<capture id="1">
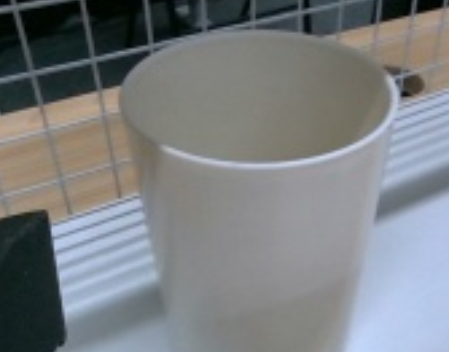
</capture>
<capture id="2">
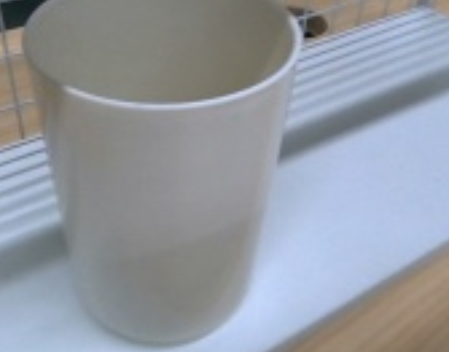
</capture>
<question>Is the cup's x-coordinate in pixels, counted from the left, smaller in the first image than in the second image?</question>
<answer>no</answer>
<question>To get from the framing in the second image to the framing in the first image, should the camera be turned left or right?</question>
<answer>left</answer>
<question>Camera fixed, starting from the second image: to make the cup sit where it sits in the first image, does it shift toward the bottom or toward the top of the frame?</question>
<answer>toward the bottom</answer>
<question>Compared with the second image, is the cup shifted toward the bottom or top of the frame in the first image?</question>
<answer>bottom</answer>
